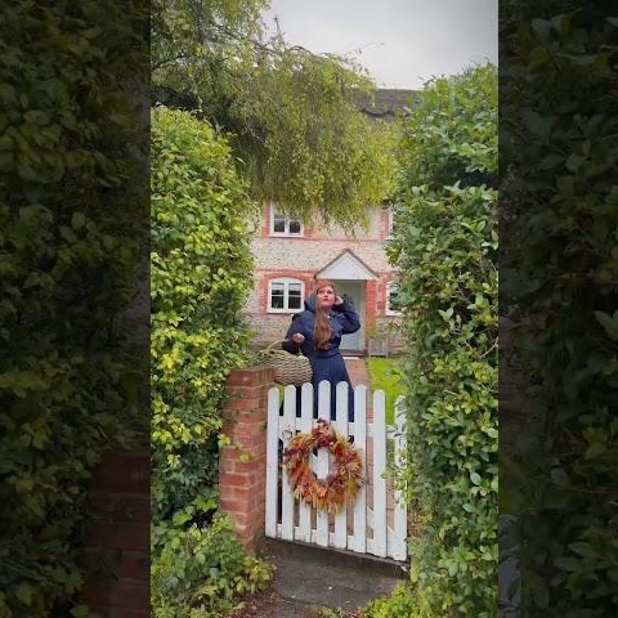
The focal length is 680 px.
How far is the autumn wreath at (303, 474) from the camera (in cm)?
248.4
